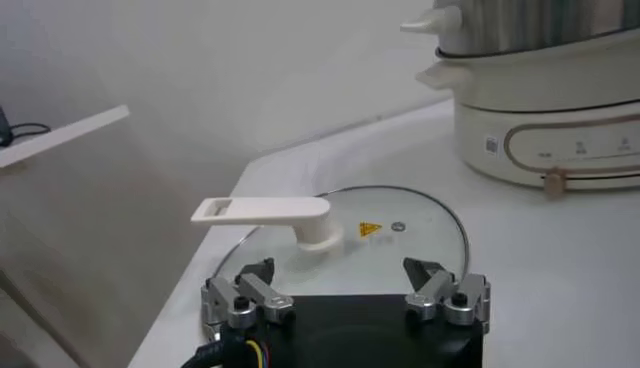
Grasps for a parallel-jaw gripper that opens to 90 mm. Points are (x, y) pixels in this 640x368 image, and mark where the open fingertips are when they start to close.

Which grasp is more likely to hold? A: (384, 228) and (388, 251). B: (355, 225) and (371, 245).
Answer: A

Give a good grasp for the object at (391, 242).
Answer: [[400, 219], [405, 257]]

